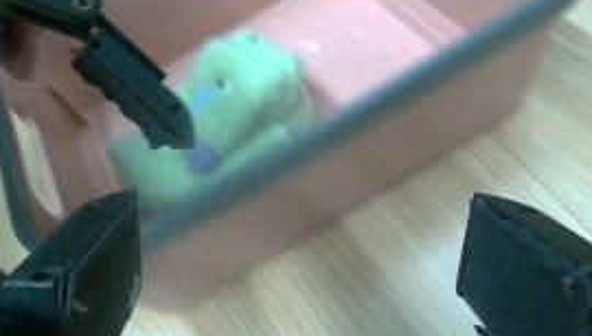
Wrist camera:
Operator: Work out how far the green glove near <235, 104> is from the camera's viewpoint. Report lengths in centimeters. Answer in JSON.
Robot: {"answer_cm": 24.4}
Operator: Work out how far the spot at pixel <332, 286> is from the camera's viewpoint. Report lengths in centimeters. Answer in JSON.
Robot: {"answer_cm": 23.3}
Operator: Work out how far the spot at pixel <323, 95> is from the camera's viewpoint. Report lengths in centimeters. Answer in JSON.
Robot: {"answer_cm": 30.0}
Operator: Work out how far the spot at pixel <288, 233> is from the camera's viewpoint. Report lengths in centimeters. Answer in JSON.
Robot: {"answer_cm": 23.3}
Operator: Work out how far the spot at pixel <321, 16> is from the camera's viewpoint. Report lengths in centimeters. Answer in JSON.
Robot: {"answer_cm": 33.9}
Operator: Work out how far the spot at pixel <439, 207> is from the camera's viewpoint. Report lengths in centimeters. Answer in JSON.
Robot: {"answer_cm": 24.7}
